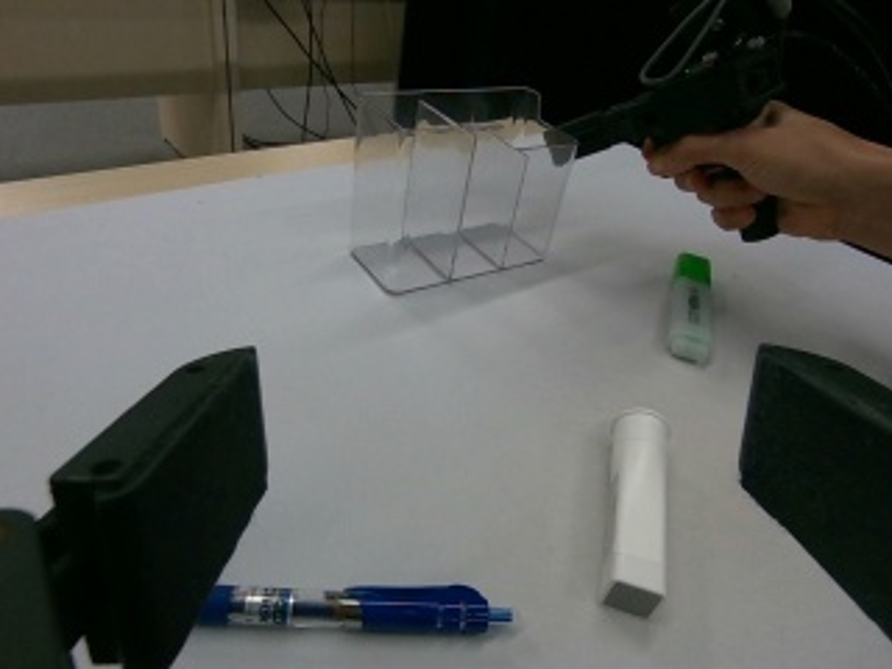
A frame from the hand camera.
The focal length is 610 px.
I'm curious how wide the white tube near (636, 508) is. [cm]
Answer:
Around 2.0 centimeters, I'd say.
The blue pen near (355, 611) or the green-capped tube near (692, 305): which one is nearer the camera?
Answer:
the blue pen
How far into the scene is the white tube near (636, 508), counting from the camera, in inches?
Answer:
9.3 inches from the camera.
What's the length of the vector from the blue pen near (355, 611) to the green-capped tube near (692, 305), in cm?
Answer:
Just about 28.0 centimeters.
